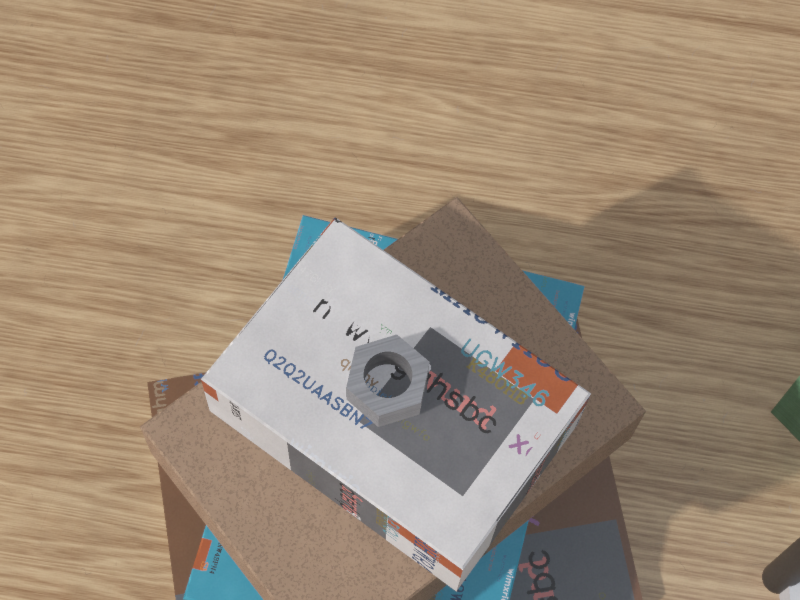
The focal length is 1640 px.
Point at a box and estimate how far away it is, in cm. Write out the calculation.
Pixel: (414, 462)
Edges: (264, 304), (526, 494)
Size in pixels = sqrt((526 - 264)^2 + (494 - 304)^2) = 324 px
Actual size ≈ 11.3 cm
Distance from the camera = focal length * actual size / size in pixels = 1640 * 11.3 / 324 = 57.2 cm
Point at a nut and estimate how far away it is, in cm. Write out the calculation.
Pixel: (394, 356)
Edges: (377, 426), (396, 334)
Size in pixels = sqrt((396 - 377)^2 + (426 - 334)^2) = 94 px
Actual size ≈ 3.2 cm
Distance from the camera = focal length * actual size / size in pixels = 1640 * 3.2 / 94 = 55.8 cm
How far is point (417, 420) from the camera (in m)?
0.560
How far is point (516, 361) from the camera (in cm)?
56.8
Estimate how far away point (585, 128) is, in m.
0.761
